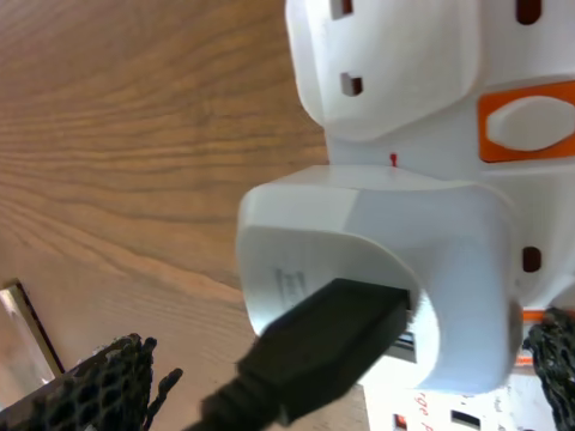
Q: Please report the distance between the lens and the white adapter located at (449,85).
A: around 0.087 m
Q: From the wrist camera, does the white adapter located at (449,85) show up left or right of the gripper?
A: right
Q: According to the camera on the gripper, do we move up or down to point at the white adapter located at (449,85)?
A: up
